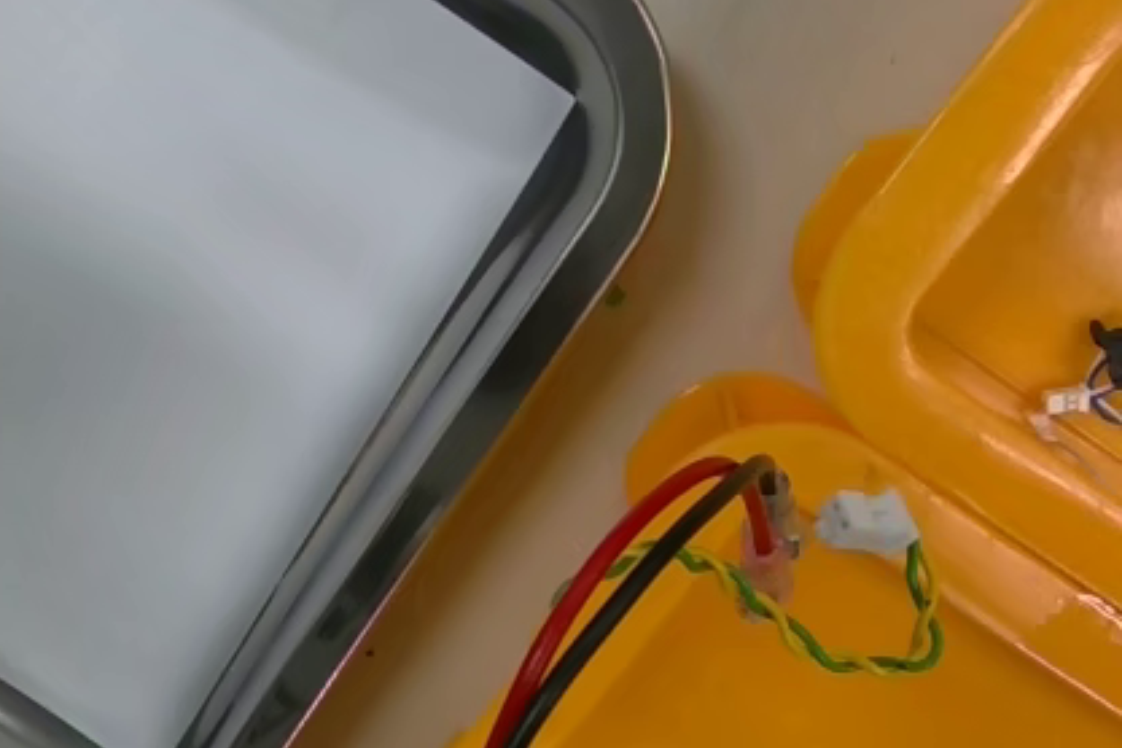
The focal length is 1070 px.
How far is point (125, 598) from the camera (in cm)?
28.0
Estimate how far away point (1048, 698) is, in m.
0.26
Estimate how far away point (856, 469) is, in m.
0.18
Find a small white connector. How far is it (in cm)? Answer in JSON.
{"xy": [886, 523], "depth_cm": 17.0}
